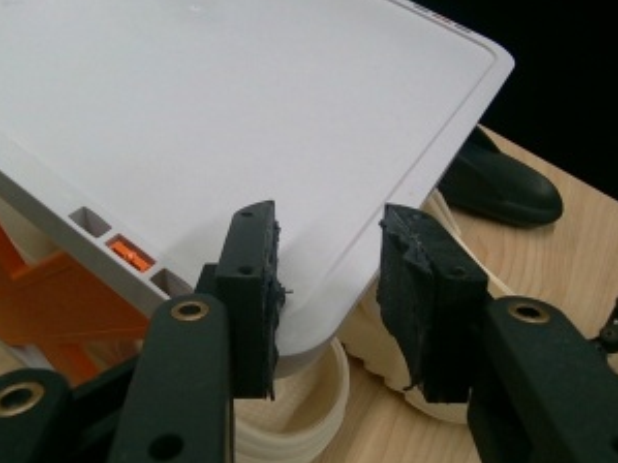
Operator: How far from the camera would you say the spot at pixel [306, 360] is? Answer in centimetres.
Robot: Approximately 10.4 centimetres
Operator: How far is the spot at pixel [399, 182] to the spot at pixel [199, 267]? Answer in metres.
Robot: Approximately 0.078 metres
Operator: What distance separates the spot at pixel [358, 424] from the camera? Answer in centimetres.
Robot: Approximately 26.9 centimetres
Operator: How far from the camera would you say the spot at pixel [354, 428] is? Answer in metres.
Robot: Approximately 0.266 metres
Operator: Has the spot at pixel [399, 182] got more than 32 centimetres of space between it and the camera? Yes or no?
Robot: No
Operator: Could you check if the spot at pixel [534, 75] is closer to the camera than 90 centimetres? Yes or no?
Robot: Yes
